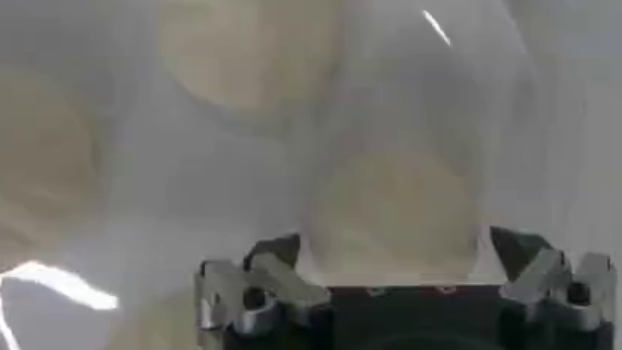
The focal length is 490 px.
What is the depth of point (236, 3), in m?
0.22
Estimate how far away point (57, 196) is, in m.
0.20
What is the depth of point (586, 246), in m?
0.27
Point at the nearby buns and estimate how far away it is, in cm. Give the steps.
Location: (248, 12)
Opposite edges: (162, 9), (337, 26)
Size in pixels = √((337 - 162)² + (26 - 9)²) = 176 px
Real size ≈ 7.7 cm
Distance = focal length · real size / size in pixels = 490 · 7.7 / 176 = 21.4 cm
